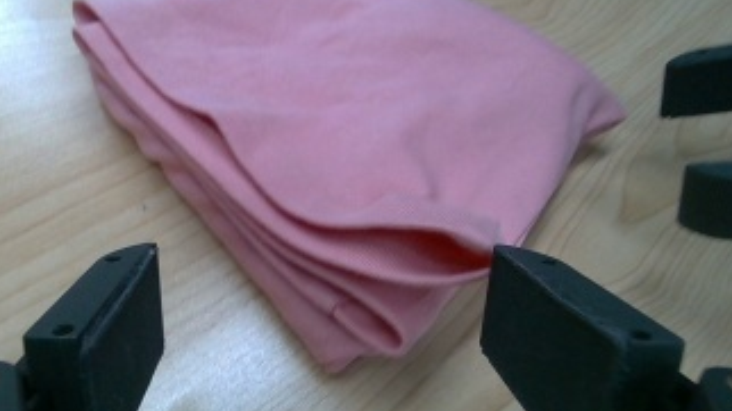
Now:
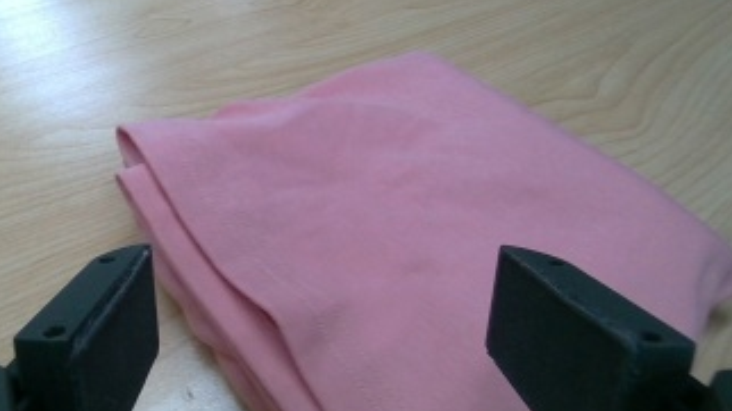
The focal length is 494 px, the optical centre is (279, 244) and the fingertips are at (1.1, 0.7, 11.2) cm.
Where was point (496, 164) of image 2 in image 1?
[410, 26]
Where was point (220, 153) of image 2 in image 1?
[166, 15]
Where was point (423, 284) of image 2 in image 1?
[345, 109]
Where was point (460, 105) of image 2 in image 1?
out of view
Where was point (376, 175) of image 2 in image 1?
[307, 37]
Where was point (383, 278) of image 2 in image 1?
[310, 104]
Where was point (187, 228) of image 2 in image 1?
[138, 68]
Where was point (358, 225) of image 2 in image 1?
[289, 71]
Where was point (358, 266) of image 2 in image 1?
[289, 98]
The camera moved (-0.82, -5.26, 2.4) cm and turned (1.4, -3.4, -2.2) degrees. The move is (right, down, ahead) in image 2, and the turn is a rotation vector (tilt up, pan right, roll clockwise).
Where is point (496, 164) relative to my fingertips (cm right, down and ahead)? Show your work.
Match in image 1: (410, 26)
Lens distortion: small
Corrected for the turn = (410, 26) rotated by (-1.4, 3.4, 2.2) degrees = (449, 42)
Disparity in y = 42 - 164 = -122 px
Pixels from centre = 42 - 244 = -202 px
Depth = (focal length * move down - pixels from centre * move ahead) / disparity = (494 * (-5.26) - (-202) * 2.4) / (-122) = (-2598.44 - (-484.8)) / (-122) = -2113.64 / (-122) = 17.3 cm
Right of the camera = (x - centre x) * depth / focal length = (496 - 279) * 17.3 / 494 = 7.6 cm
Down from the camera = (y - centre y) * depth / focal length = (164 - 244) * 17.3 / 494 = -2.8 cm
From the fingertips = (right, down, depth) - fingertips = (7.6, -2.8, 17.3) - (1.1, 0.7, 11.2) = (6.5, -3.5, 6.1) cm
Between the fingers? no
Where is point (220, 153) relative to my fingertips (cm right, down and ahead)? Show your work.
Match in image 1: (166, 15)
Lens distortion: small
Corrected for the turn = (166, 15) rotated by (-1.4, 3.4, 2.2) degrees = (206, 28)
Disparity in y = 28 - 153 = -125 px
Pixels from centre = 28 - 244 = -216 px
Depth = (focal length * move down - pixels from centre * move ahead) / disparity = (494 * (-5.26) - (-216) * 2.4) / (-125) = (-2598.44 - (-518.4)) / (-125) = -2080.04 / (-125) = 16.6 cm
Right of the camera = (x - centre x) * depth / focal length = (220 - 279) * 16.6 / 494 = -2.0 cm
Down from the camera = (y - centre y) * depth / focal length = (153 - 244) * 16.6 / 494 = -3.1 cm
From the fingertips = (right, down, depth) - fingertips = (-2.0, -3.1, 16.6) - (1.1, 0.7, 11.2) = (-3.1, -3.8, 5.4) cm
Between the fingers? no
